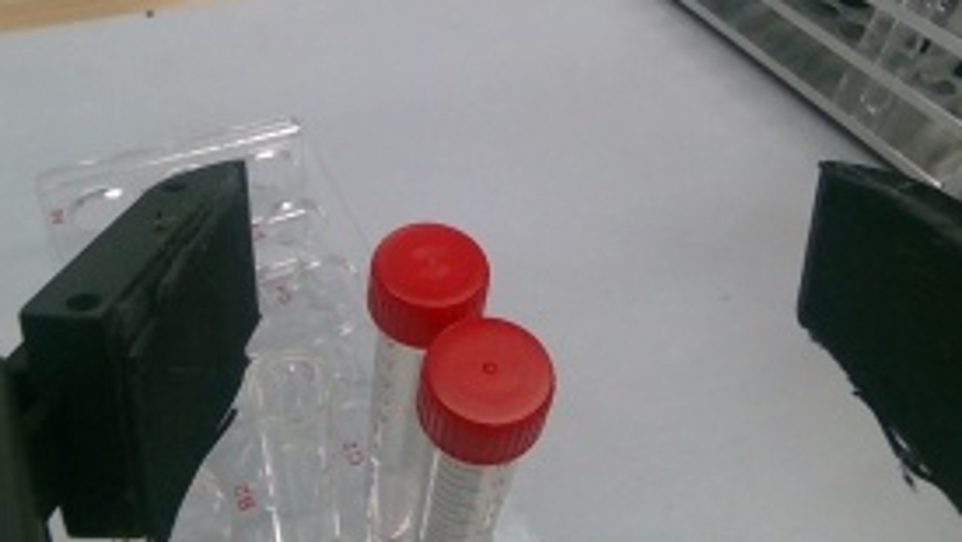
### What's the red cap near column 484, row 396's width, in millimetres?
Probably around 19 mm.

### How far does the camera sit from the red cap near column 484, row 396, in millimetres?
Roughly 113 mm from the viewpoint.

